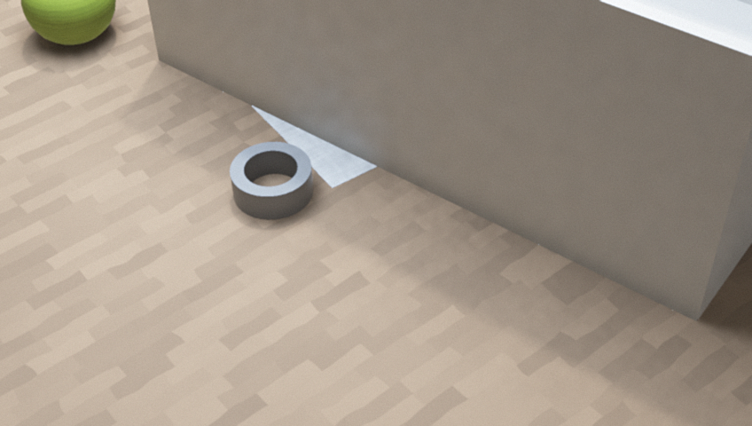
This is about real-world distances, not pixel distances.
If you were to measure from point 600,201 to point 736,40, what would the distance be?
12.7 centimetres

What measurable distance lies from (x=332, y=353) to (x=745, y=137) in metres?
0.23

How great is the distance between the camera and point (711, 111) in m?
0.51

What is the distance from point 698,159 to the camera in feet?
1.73

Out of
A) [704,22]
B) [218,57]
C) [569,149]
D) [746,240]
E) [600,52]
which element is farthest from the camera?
[704,22]

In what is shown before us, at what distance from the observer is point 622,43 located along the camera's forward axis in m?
0.52

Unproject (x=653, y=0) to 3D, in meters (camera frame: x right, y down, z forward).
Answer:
(0.200, -0.153, 0.804)

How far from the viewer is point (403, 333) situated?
590 millimetres

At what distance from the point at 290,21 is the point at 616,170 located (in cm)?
21.5

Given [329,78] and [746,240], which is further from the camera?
[329,78]

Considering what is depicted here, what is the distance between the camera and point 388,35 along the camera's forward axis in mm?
610

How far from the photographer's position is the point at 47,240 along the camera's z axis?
645 mm

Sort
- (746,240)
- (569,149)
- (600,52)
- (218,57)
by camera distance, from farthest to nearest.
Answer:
(218,57)
(746,240)
(569,149)
(600,52)

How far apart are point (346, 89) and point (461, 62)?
0.10 metres

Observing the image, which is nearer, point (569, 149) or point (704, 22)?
point (569, 149)

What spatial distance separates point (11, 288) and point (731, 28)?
507mm

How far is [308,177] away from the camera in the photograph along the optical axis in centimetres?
65.1

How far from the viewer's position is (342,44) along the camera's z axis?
0.64 meters

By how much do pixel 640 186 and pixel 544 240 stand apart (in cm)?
8.4

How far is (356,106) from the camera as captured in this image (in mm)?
664

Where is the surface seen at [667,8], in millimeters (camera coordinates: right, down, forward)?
(208, -146, 796)

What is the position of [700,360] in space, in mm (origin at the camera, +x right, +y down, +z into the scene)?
(167, 76, 574)

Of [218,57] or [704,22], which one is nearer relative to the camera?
[218,57]
